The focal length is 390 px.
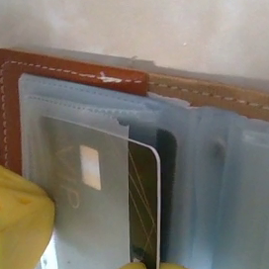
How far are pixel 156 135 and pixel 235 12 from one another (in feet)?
0.112

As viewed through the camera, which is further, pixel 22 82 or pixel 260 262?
pixel 22 82

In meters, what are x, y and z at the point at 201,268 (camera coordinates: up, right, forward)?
(-0.036, 0.018, 0.104)

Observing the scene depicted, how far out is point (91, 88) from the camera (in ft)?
0.352

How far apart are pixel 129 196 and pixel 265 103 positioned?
0.043m

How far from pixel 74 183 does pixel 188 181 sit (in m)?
0.037

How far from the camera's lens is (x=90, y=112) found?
4.23 inches

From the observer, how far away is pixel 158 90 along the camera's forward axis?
9.8 centimetres

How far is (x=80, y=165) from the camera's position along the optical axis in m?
0.113

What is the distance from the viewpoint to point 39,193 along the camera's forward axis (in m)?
0.122

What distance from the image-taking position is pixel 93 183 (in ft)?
0.367

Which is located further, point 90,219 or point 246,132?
point 90,219

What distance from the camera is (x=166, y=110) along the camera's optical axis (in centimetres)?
9.5

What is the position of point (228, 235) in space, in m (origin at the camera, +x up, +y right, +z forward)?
(-0.026, 0.024, 0.097)

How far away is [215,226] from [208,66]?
0.040 metres

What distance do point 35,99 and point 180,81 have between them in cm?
4.7

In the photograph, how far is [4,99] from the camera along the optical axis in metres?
0.128

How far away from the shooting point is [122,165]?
4.10 inches

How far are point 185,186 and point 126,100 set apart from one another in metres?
0.026

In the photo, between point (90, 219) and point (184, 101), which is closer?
point (184, 101)

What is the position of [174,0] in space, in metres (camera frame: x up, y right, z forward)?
(0.032, 0.010, 0.093)
